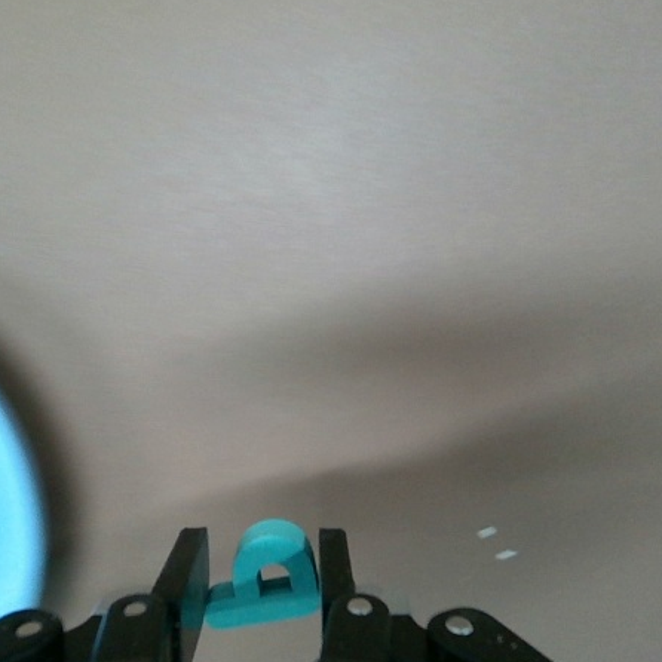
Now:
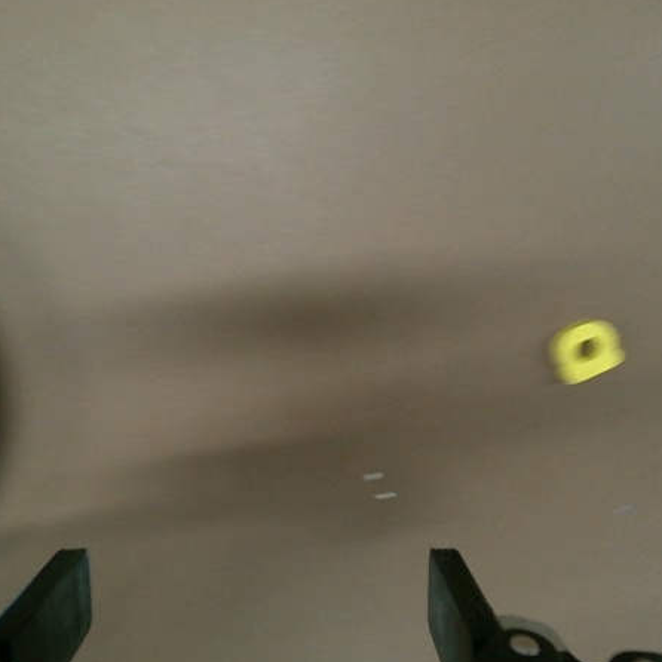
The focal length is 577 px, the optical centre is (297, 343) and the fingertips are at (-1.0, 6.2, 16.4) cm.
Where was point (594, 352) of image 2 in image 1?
out of view
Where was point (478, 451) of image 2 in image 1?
[619, 491]
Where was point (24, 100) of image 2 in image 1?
[54, 171]
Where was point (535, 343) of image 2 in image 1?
out of view
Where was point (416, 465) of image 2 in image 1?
[540, 514]
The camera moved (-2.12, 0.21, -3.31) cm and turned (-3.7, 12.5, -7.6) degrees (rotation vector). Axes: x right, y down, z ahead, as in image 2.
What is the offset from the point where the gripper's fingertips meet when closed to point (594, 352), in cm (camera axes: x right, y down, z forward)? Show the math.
In image 1: out of view, so can't triangulate
Depth ≈ 25.7 cm
Right of the camera = (x - centre x) × depth / focal length = (594 - 297) × 25.7 / 577 = 13.2 cm
Down from the camera = (y - centre y) × depth / focal length = (352 - 343) × 25.7 / 577 = 0.4 cm
From the fingertips = (right, down, depth) - fingertips = (13.2, 0.4, 25.7) - (-1.0, 6.2, 16.4) = (14.2, -5.8, 9.3) cm
Between the fingers? no
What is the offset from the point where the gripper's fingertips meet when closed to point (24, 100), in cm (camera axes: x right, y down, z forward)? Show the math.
In image 1: (54, 171)
Lens distortion: small
Without the rotation = (54, 171) rotated by (3.7, -12.5, 7.6) degrees = (-88, 60)
Shift in x = -88 - 24 = -112 px
Pixels from centre = -88 - 297 = -385 px
Depth = (focal length × move right - pixels from centre × move ahead) / shift = (577 × (-2.12) - (-385) × (-3.31)) / (-112) = (-1223.24 - 1274.35) / (-112) = -2497.59 / (-112) = 22.3 cm
Right of the camera ≈ -10.6 cm
Down from the camera ≈ -9.5 cm
From the fingertips = (right, down, depth) - fingertips = (-10.6, -9.5, 22.3) - (-1.0, 6.2, 16.4) = (-9.6, -15.7, 5.9) cm
Between the fingers? no
